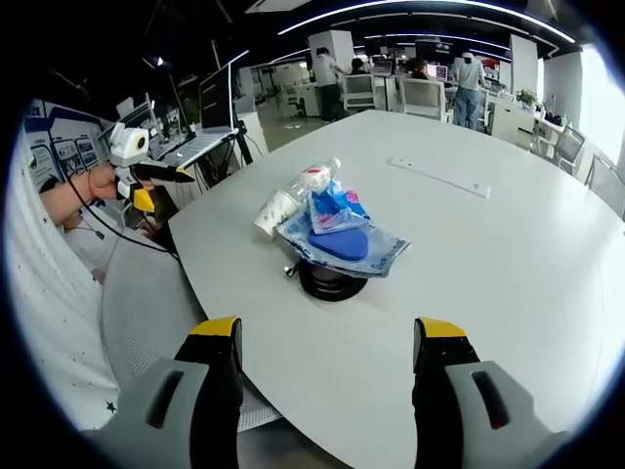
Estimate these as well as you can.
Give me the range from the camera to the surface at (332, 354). ~22.8 cm.
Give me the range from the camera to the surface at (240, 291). ~32.1 cm.
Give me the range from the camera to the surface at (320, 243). ~33.0 cm.
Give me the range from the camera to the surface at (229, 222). ~47.3 cm.
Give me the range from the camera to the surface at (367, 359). ~21.5 cm.
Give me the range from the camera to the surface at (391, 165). ~53.1 cm.
